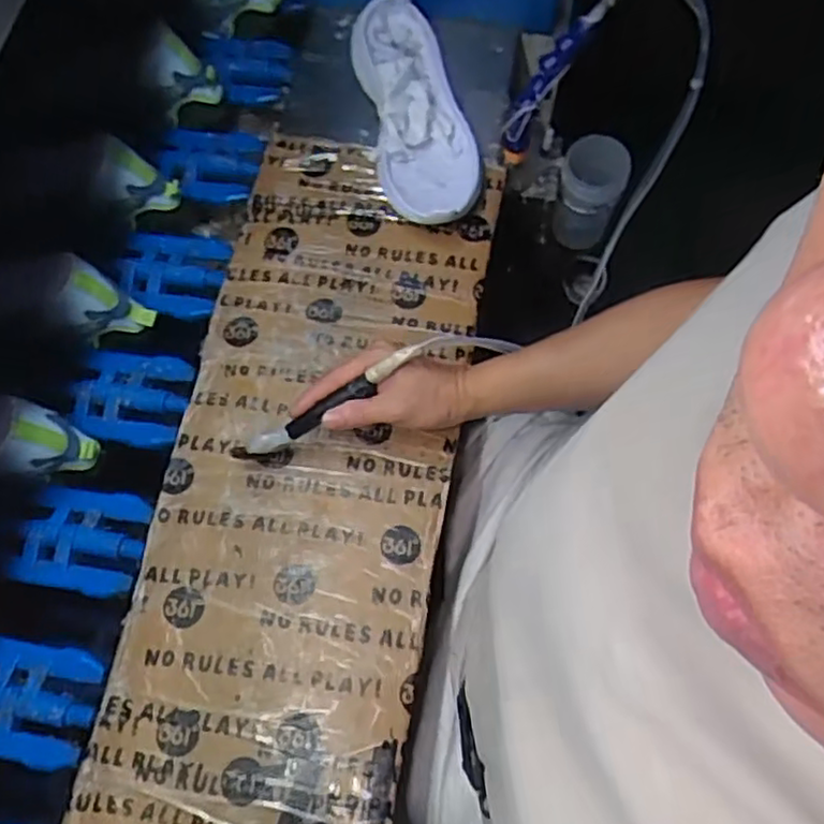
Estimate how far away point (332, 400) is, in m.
0.593
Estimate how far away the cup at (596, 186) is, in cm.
84.7
